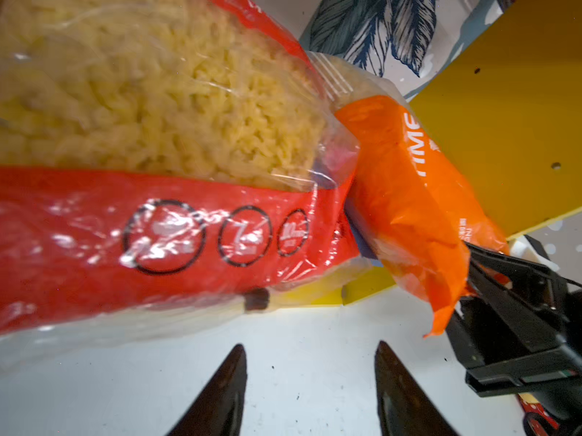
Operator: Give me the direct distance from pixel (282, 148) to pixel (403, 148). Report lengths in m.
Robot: 0.09 m
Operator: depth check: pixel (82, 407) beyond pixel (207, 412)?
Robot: yep
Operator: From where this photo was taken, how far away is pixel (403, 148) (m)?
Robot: 0.15 m
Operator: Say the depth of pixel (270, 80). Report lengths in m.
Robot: 0.12 m
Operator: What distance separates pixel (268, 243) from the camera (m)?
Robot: 0.10 m
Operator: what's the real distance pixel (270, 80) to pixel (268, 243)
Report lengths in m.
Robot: 0.08 m
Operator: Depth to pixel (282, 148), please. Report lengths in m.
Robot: 0.11 m
